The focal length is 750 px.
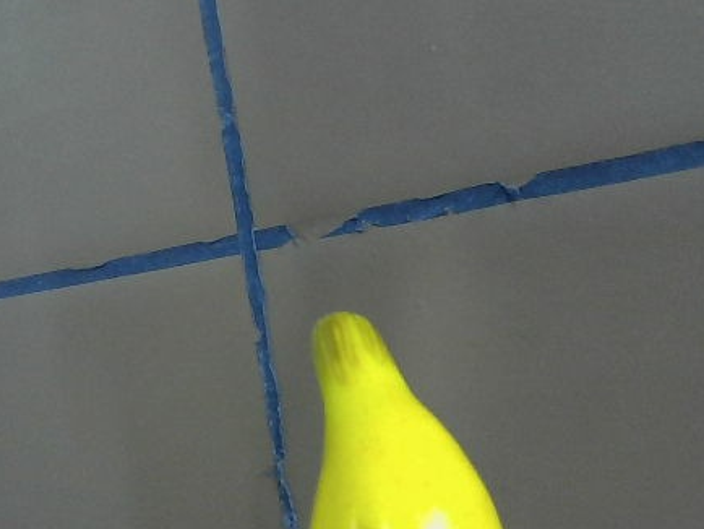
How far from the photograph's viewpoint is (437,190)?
32.5cm

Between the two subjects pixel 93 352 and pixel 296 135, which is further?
pixel 93 352

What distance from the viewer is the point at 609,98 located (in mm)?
297

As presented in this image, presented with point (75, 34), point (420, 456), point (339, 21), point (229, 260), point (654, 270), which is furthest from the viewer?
point (75, 34)

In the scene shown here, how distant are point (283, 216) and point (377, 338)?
200 mm

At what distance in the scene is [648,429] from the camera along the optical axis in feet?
0.98

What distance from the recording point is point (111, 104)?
1.278 feet

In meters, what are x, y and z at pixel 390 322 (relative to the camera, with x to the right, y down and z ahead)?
(0.017, 0.025, 0.337)

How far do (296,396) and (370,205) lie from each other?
97mm

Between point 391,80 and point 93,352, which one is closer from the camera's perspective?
point 391,80

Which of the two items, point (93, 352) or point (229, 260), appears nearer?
point (229, 260)

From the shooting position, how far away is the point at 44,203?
0.41 metres

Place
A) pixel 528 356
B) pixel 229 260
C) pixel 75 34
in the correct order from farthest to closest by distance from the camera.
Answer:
pixel 75 34 > pixel 229 260 > pixel 528 356

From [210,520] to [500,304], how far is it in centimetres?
18.2

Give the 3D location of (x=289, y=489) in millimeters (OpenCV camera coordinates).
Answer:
(-30, 106, 360)

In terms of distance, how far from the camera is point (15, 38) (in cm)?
41.3

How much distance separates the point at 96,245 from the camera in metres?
0.40

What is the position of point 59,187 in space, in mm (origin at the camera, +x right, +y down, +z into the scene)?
(-160, -42, 405)

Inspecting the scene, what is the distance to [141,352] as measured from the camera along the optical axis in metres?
0.39

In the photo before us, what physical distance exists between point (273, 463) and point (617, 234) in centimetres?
18.9

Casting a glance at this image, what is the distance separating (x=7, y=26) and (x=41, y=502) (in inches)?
10.55

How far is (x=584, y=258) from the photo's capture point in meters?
0.30

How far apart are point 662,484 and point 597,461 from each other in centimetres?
2.4
